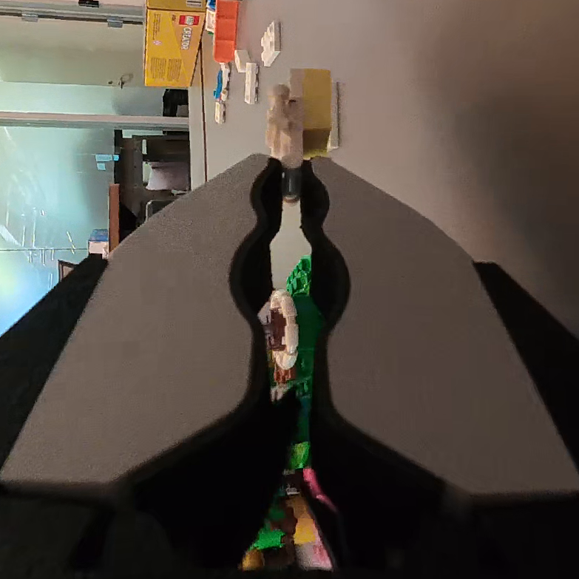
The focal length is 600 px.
Along the camera's viewing axis, the spot at pixel (364,57) is 18 centimetres out.
The spot at pixel (248,166) is at a depth of 12 centimetres.
For the spot at pixel (373,577) versus the spot at pixel (481,33), the deeper object is the spot at pixel (481,33).
The depth of the spot at pixel (380,395) is 8 centimetres.
The depth of the spot at pixel (138,454) is 7 centimetres.
From the viewpoint of this photo, the spot at pixel (452,255) is 10 centimetres away.
The straight-line distance between the spot at pixel (248,166) and the spot at pixel (452,255) is 5 centimetres.
